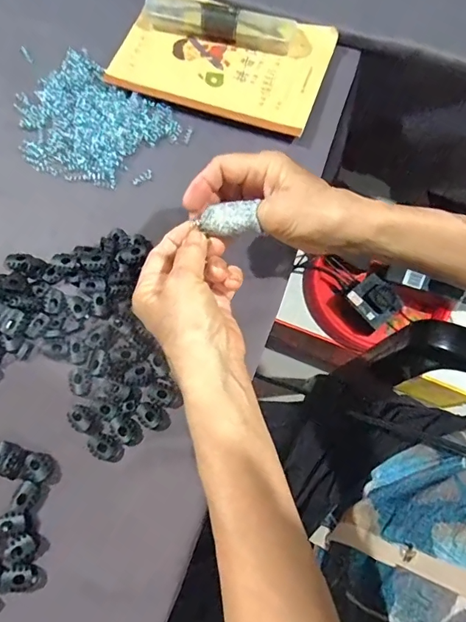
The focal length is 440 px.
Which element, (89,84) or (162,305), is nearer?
(162,305)

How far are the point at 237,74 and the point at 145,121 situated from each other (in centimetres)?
10.8

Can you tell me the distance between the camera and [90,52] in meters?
0.468

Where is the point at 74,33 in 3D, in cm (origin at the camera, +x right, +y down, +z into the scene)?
(-17.3, -30.3, 47.9)

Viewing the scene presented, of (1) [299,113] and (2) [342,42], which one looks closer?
(1) [299,113]

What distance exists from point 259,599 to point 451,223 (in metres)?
0.270

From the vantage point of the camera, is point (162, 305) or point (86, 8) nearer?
point (162, 305)

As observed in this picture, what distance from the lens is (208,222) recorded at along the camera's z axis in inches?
12.29

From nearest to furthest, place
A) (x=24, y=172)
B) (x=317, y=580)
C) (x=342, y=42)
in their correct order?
(x=317, y=580)
(x=24, y=172)
(x=342, y=42)

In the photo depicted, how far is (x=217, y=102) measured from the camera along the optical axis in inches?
17.22

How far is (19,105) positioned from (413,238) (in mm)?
403

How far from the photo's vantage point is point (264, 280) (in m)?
0.387

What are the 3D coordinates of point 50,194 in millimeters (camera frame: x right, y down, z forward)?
(-171, -110, 415)

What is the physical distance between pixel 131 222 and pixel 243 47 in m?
0.230

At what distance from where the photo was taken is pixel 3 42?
18.66 inches

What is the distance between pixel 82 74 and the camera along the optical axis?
17.89 inches

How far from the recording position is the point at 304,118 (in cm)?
42.6

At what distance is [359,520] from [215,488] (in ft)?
0.443

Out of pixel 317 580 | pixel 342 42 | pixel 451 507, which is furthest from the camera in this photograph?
pixel 342 42

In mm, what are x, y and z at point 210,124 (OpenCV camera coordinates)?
(-23, -187, 438)

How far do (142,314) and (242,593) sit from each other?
170 mm

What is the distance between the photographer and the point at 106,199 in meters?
0.414

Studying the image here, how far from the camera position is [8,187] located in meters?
0.419
